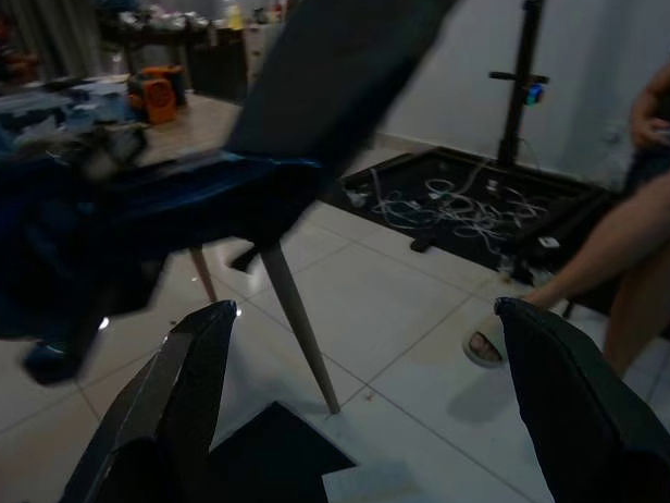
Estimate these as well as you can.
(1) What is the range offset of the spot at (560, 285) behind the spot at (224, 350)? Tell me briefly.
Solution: Estimated 93.4cm.
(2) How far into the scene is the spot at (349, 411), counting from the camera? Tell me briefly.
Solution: Roughly 107.0cm from the viewpoint.
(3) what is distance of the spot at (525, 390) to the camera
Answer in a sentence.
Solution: The camera is 9.2cm from the spot at (525, 390).
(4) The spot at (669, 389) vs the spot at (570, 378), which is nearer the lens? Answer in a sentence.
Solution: The nearer one is the spot at (570, 378).
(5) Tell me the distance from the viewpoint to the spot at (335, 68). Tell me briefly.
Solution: Roughly 15.3cm.
